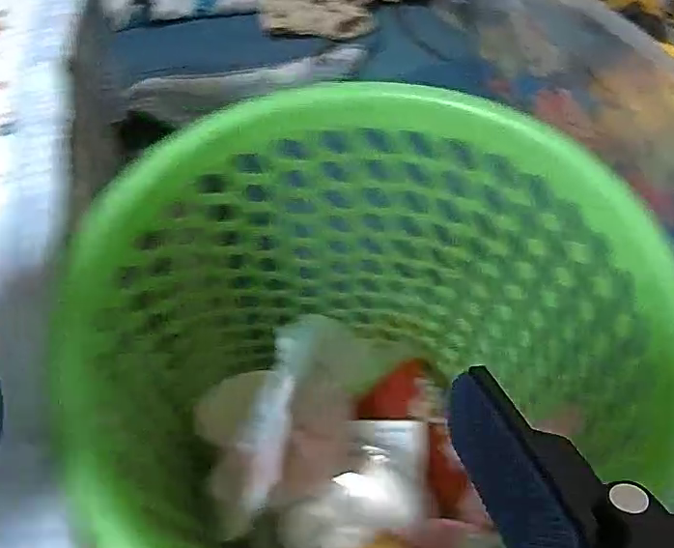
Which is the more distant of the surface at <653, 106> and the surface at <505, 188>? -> the surface at <653, 106>
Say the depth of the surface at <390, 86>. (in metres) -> The camera is 0.304 metres from the surface at <390, 86>.
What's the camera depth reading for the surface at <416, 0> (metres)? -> That's 0.974 metres.
